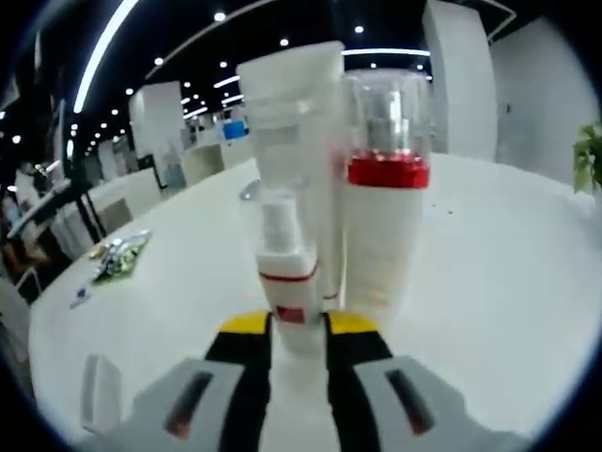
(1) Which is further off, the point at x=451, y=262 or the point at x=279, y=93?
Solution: The point at x=451, y=262.
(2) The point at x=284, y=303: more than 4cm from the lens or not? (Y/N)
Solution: Y.
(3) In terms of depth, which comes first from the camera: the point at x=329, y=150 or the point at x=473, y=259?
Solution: The point at x=329, y=150.
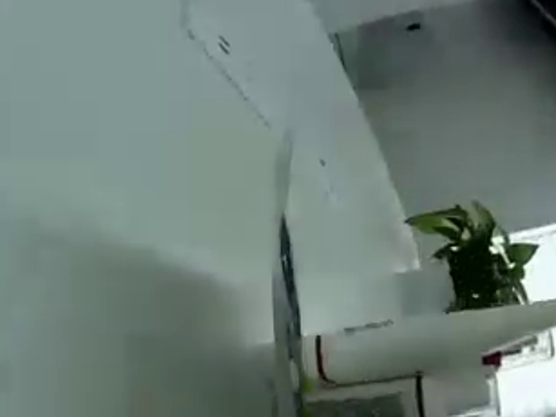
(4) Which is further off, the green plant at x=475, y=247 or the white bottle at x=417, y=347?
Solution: The green plant.
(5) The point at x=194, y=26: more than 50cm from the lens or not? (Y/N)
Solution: N.
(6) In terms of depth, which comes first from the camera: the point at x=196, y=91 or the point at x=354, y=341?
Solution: The point at x=354, y=341.
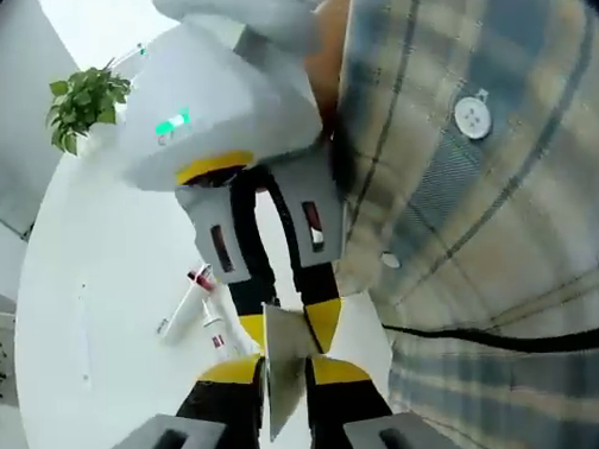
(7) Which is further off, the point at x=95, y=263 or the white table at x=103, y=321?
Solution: The point at x=95, y=263.
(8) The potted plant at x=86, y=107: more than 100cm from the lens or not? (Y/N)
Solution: N.
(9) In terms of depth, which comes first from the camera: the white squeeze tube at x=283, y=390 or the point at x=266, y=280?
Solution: The white squeeze tube at x=283, y=390.
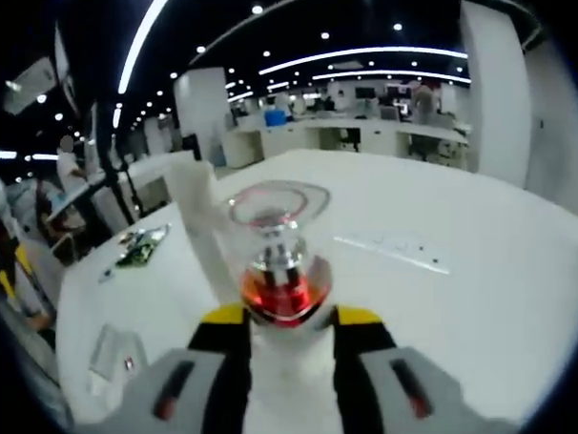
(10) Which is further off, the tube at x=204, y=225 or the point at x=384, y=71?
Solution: The point at x=384, y=71.
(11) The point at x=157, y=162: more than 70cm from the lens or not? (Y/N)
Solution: Y.
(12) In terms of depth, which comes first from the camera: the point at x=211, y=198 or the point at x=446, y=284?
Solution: The point at x=211, y=198.
